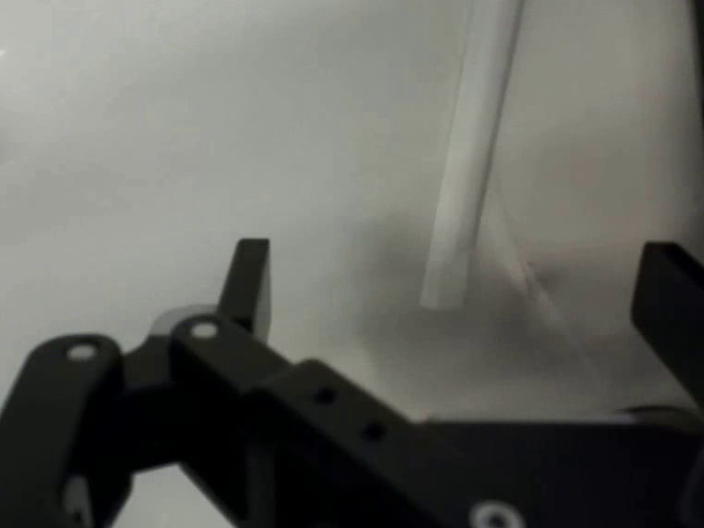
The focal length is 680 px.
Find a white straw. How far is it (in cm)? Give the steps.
Location: (486, 83)
Opposite edges: (458, 78), (506, 87)
Apparent span = √((506 − 458)² + (87 − 78)²) = 49 px
Actual span ≈ 1.4 cm
Depth = focal length × actual span / apparent span = 680 × 1.4 / 49 = 19.4 cm
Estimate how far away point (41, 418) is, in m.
0.093
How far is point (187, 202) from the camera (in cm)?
19.9
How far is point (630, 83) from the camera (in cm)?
19.2
